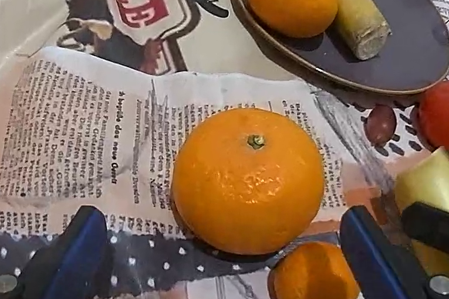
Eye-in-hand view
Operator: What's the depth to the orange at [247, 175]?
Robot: ~0.136 m
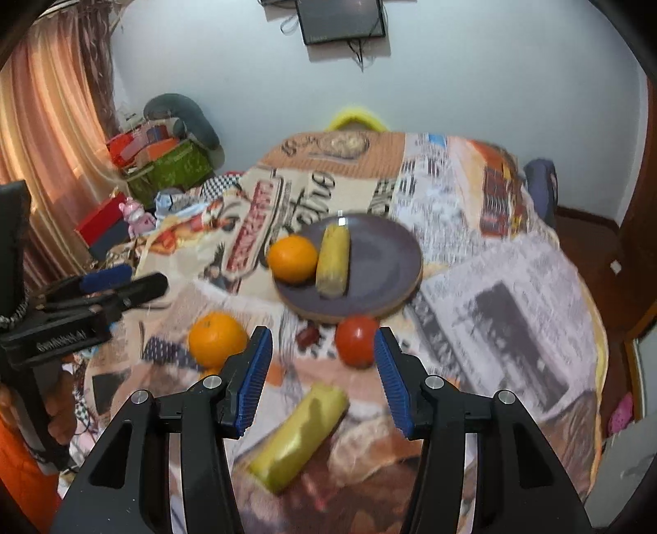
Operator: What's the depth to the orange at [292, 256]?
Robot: ~0.301 m
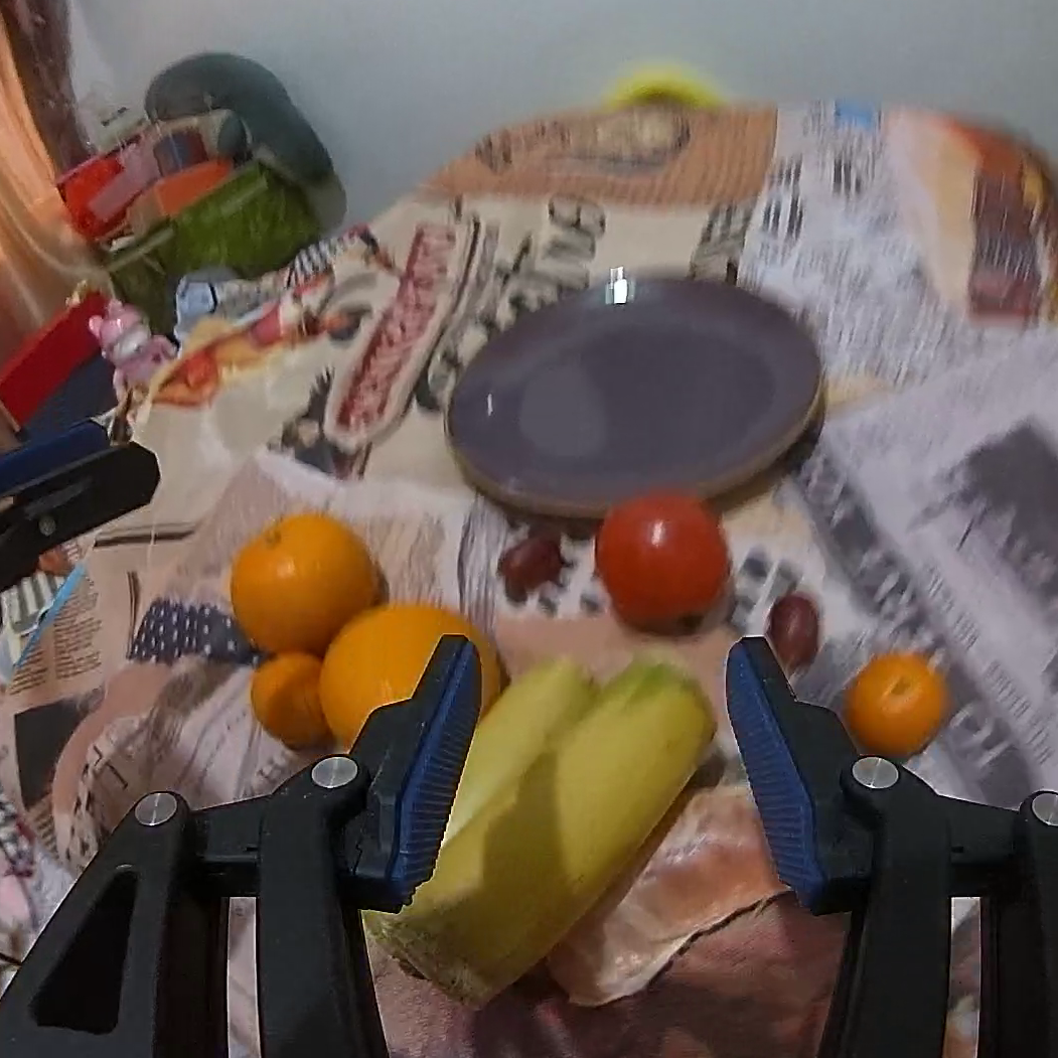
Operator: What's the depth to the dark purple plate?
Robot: ~0.321 m
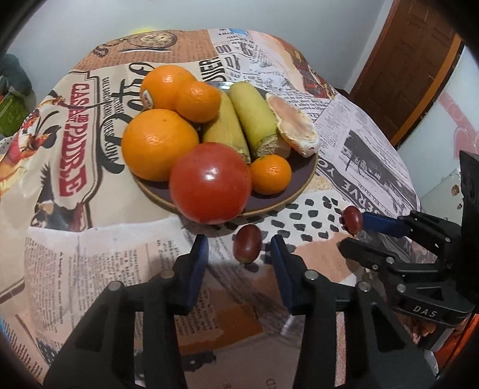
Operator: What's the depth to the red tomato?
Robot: ~0.092 m
